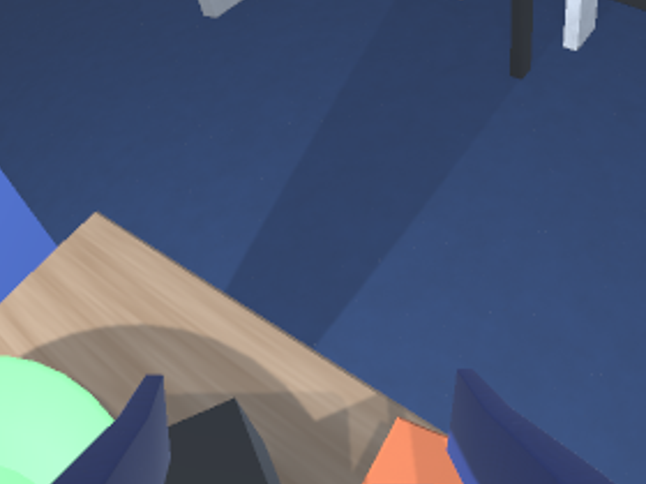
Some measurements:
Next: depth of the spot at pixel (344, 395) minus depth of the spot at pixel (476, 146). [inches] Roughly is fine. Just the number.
-48
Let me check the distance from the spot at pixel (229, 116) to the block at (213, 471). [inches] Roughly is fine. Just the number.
63
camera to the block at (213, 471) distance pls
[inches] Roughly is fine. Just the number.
7
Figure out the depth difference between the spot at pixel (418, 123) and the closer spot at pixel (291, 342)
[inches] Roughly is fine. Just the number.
51
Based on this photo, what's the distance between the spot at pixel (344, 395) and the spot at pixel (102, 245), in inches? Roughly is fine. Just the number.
6
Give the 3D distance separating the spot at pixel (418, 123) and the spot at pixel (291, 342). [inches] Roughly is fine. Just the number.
53
